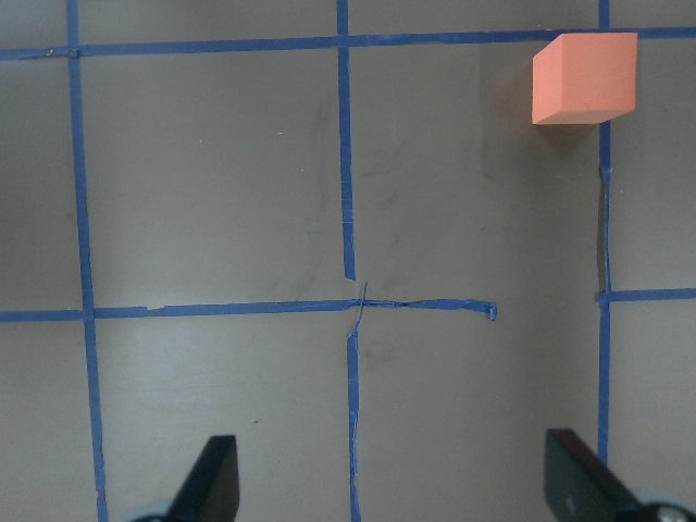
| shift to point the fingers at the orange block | right 17 centimetres / up 19 centimetres |
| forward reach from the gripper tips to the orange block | 26 centimetres |
